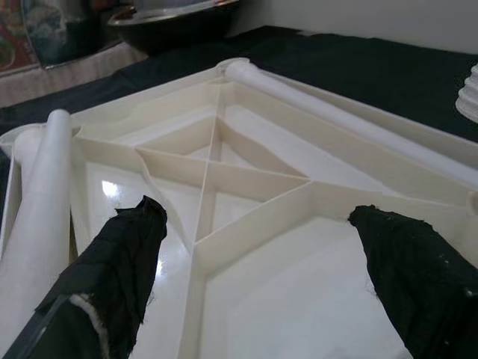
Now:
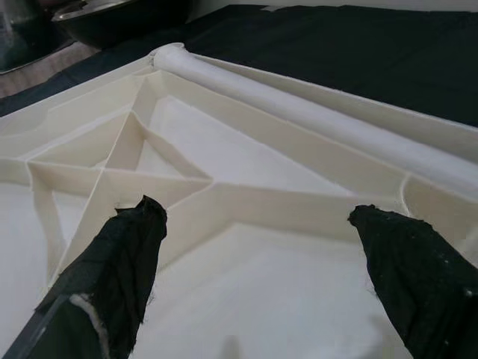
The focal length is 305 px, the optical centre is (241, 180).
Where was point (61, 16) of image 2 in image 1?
[117, 22]
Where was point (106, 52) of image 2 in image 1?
[157, 58]
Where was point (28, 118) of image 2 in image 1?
[119, 111]
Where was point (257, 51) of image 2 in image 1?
[307, 72]
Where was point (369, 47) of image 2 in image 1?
[405, 78]
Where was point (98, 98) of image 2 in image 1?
[177, 99]
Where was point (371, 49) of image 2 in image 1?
[407, 80]
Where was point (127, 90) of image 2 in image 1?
[201, 95]
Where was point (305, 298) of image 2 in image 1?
hidden
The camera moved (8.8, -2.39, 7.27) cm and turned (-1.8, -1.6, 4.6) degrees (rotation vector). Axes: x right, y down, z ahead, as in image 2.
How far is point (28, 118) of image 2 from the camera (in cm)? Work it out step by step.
Same point in image 1: (119, 111)
Lens distortion: small
Corrected for the turn = (119, 111) rotated by (1.8, 1.6, -4.6) degrees = (122, 111)
Shift in x = 122 − 28 = 94 px
Pixels from centre = 122 − 241 = -119 px
Depth = (focal length × move right − pixels from centre × move ahead) ÷ shift = (305 × 8.8 − (-119) × 7.27) ÷ 94 = (2684 − (-865.13)) ÷ 94 = 3549.13 ÷ 94 = 37.8 cm
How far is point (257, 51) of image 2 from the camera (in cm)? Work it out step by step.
Same point in image 1: (307, 72)
Lens distortion: small
Corrected for the turn = (307, 72) rotated by (1.8, 1.6, -4.6) degrees = (307, 55)
Shift in x = 307 − 257 = 50 px
Pixels from centre = 307 − 241 = 66 px
Depth = (focal length × move right − pixels from centre × move ahead) ÷ shift = (305 × 8.8 − 66 × 7.27) ÷ 50 = (2684 − 479.82) ÷ 50 = 2204.18 ÷ 50 = 44.1 cm
